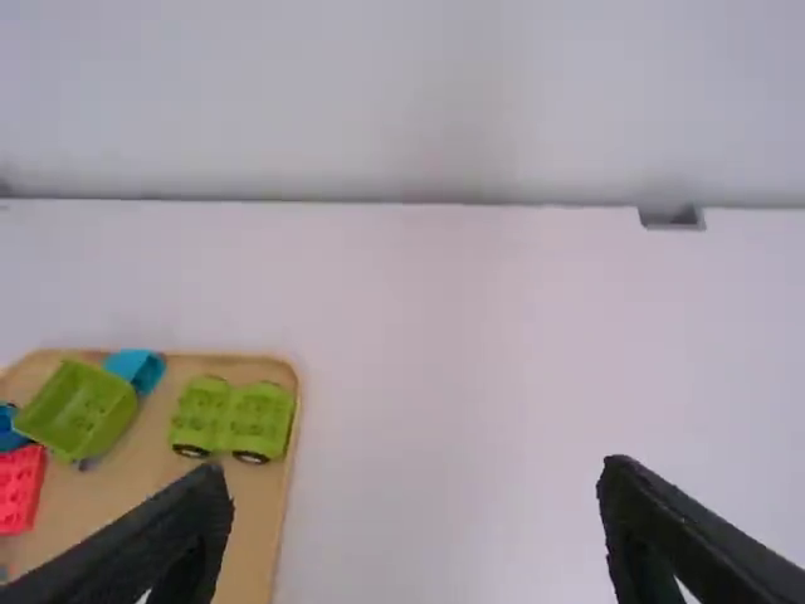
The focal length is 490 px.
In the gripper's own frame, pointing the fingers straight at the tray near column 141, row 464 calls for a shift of 21.8 centimeters left and 21.3 centimeters down.
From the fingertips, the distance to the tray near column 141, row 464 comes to 37.9 centimeters.
